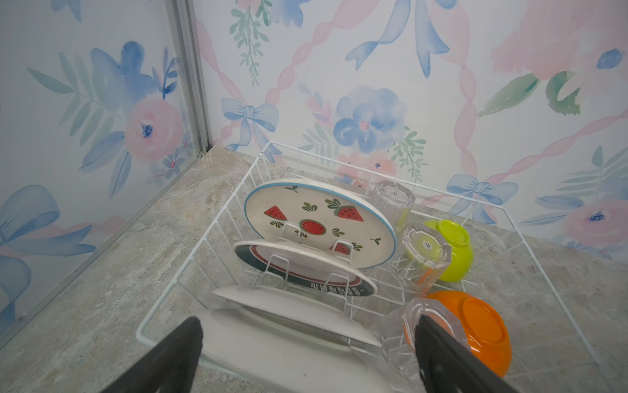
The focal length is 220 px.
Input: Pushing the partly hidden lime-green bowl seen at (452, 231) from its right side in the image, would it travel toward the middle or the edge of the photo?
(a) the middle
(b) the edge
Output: a
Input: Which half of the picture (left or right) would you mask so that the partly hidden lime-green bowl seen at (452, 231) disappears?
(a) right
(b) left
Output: a
